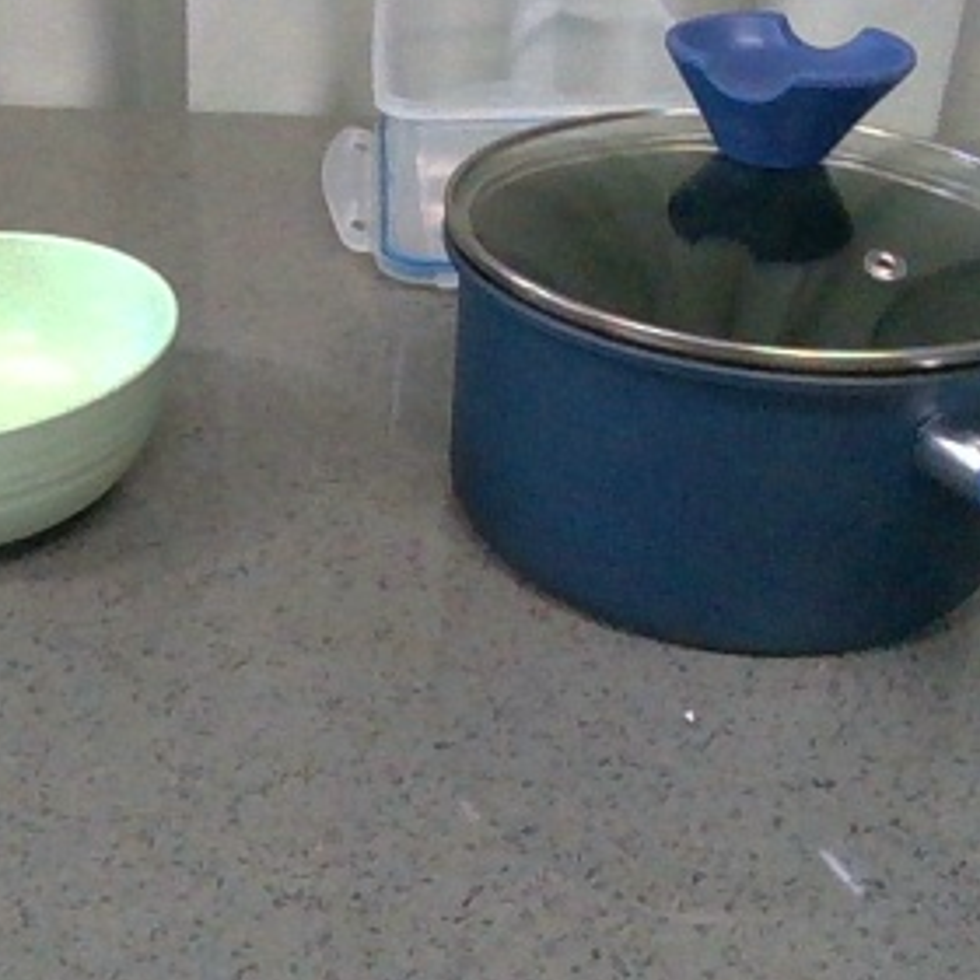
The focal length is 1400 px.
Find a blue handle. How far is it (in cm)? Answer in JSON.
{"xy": [778, 99], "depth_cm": 33.7}
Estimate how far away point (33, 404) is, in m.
0.441
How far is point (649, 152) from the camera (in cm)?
41.0
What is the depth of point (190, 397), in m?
0.471
